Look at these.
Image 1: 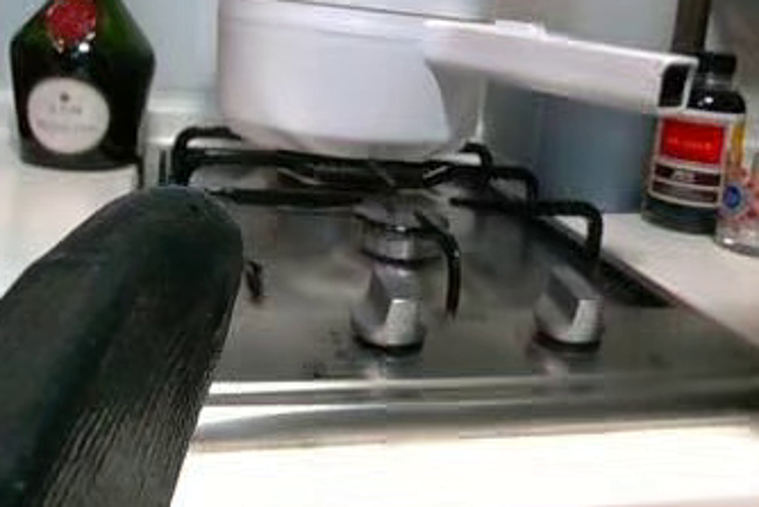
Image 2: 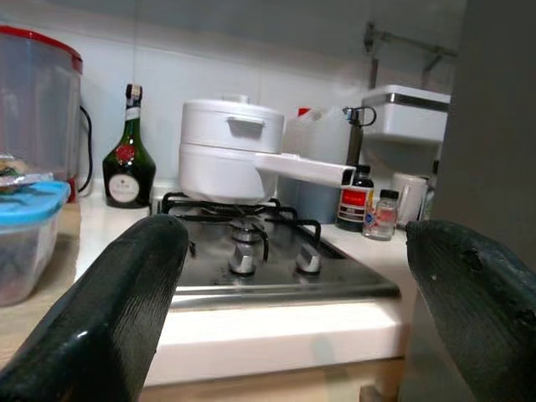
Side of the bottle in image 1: right.
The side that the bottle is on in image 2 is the right.
